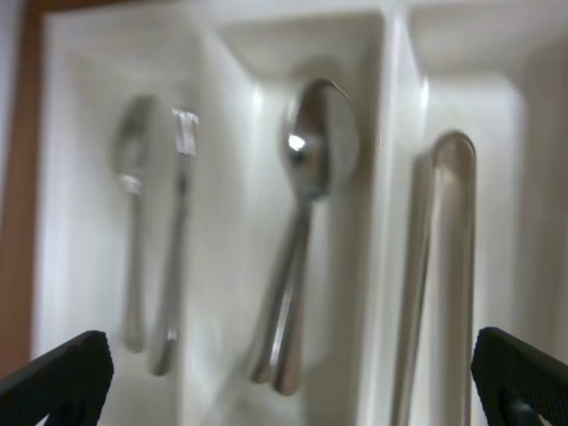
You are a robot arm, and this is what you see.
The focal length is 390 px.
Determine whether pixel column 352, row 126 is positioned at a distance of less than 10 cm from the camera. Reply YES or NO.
NO.
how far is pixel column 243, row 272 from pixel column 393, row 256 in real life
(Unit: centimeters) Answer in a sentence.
Between pixel column 393, row 256 and pixel column 243, row 272, the distance is 9.8 cm.
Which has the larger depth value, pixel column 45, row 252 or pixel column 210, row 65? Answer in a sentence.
As for pixel column 45, row 252 and pixel column 210, row 65, the farther away is pixel column 45, row 252.
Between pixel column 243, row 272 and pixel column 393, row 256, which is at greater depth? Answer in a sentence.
Out of pixel column 243, row 272 and pixel column 393, row 256, the one further from the camera is pixel column 243, row 272.
